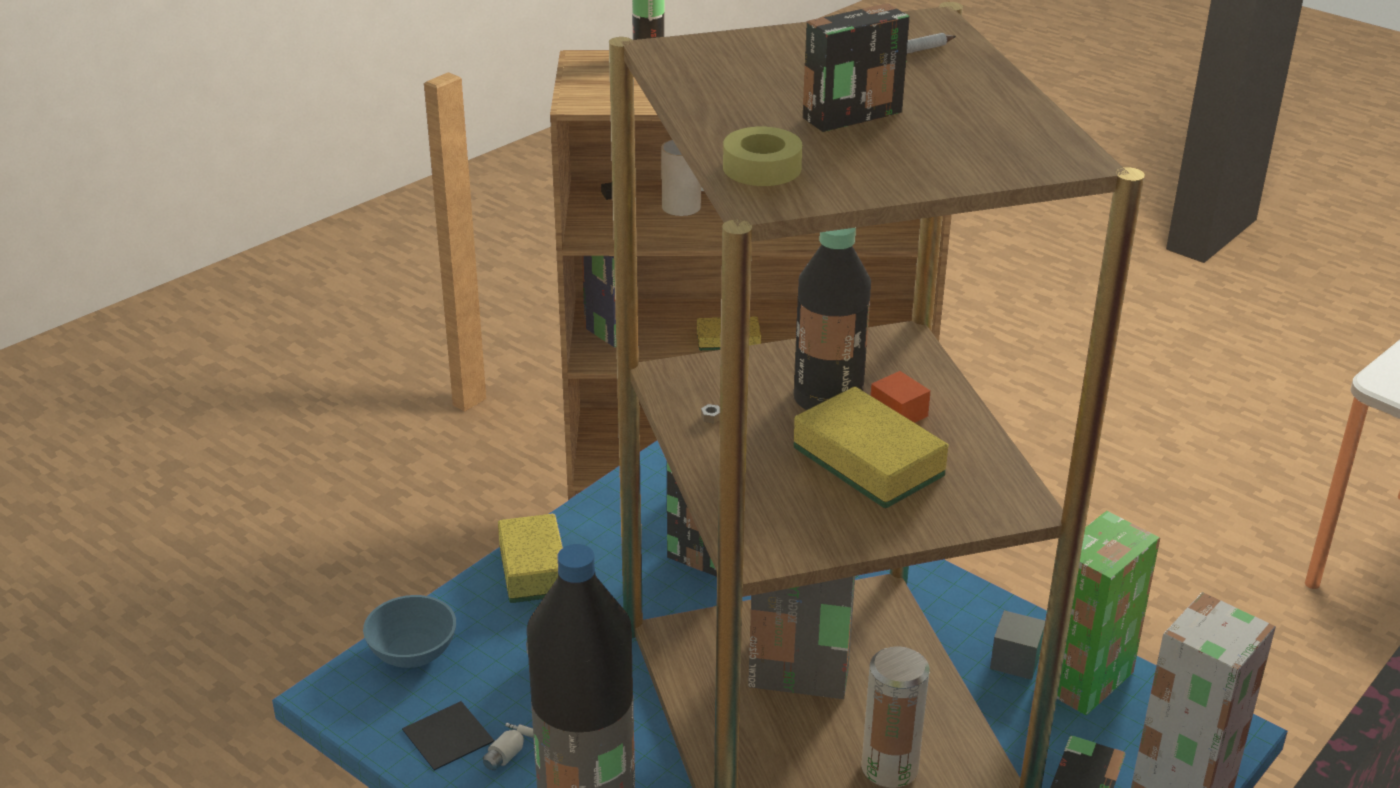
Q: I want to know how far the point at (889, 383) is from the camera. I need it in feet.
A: Around 5.0 feet.
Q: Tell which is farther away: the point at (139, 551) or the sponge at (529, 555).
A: The point at (139, 551).
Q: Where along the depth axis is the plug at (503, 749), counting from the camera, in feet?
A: Around 5.3 feet.
